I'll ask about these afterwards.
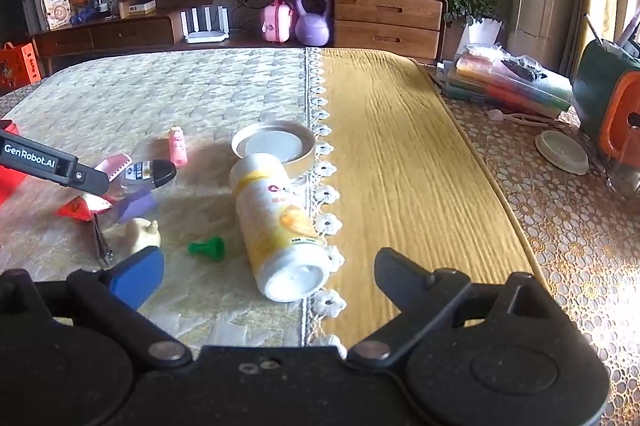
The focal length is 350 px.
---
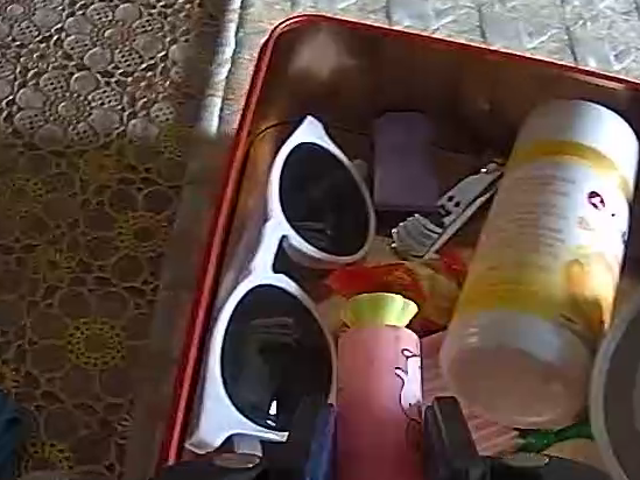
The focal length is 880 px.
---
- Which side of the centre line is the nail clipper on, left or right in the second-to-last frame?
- left
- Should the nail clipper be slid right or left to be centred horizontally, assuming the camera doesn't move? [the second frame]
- left
